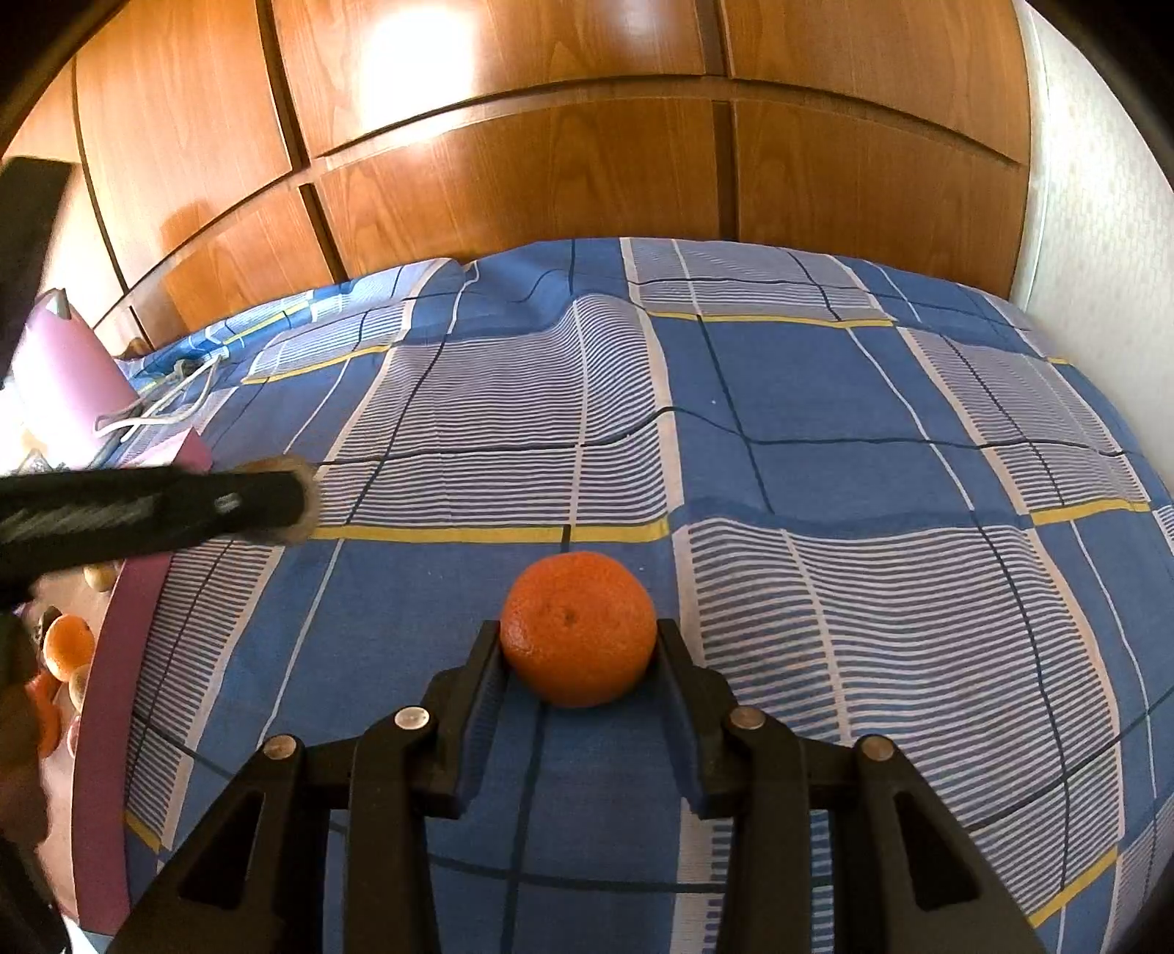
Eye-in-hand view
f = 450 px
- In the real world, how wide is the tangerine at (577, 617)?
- 0.036 metres
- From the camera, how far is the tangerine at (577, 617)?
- 0.098 metres
